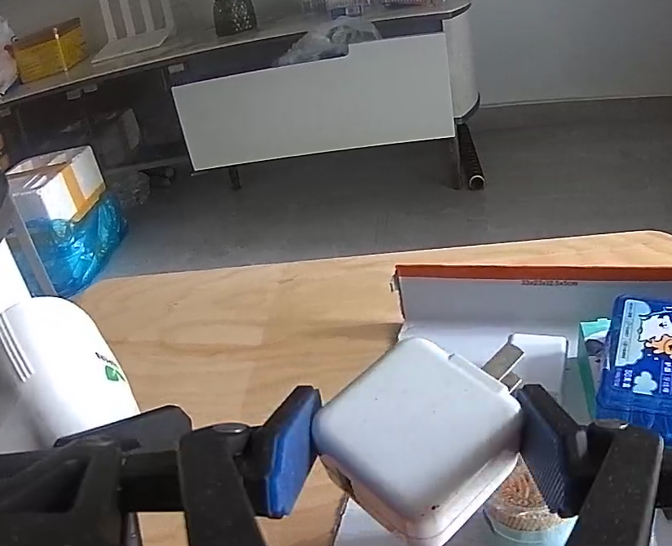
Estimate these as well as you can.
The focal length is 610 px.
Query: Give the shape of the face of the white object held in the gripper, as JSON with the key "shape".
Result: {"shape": "rounded square"}
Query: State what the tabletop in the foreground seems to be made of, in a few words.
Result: light-coloured wood
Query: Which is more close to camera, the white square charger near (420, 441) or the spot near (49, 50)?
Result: The white square charger.
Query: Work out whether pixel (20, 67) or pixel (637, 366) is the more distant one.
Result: Pixel (20, 67).
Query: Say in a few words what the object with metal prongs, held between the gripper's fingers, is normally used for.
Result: charging electronic devices
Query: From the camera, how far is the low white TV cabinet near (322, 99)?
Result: 45.4 inches.
